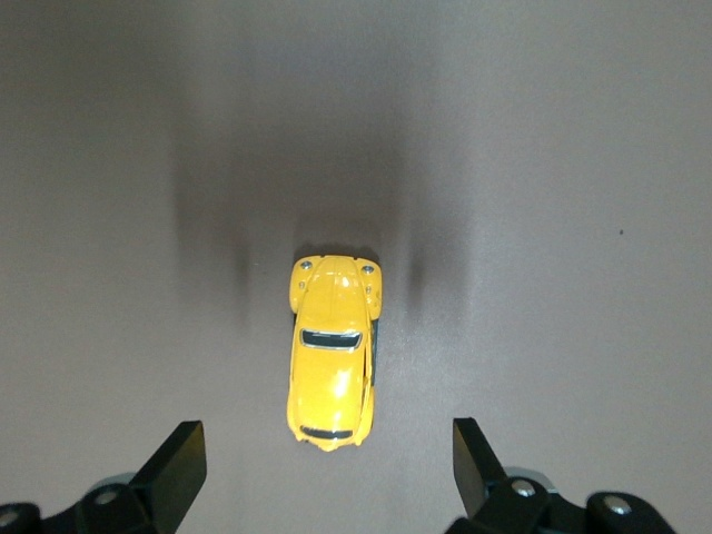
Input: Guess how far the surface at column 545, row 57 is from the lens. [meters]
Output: 0.204 m
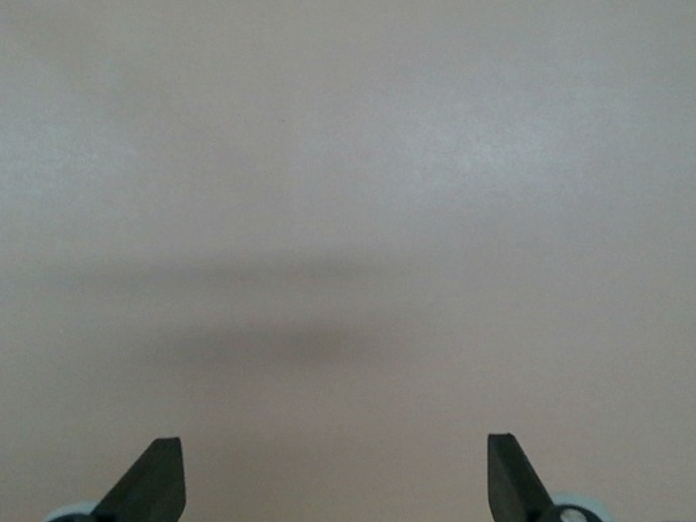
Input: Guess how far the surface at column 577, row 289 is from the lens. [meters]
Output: 0.582 m
